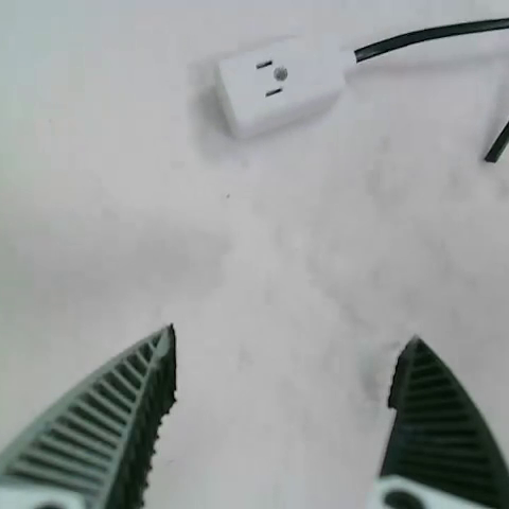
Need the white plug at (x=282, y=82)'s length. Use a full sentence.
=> The span of the white plug at (x=282, y=82) along its longest direction is 6.3 cm.
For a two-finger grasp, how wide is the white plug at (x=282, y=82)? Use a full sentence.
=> A grasp on the white plug at (x=282, y=82) requires a jaw opening of about 3.2 cm.
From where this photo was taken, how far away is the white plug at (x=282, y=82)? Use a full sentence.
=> The white plug at (x=282, y=82) has a depth from the camera of 19.4 cm.
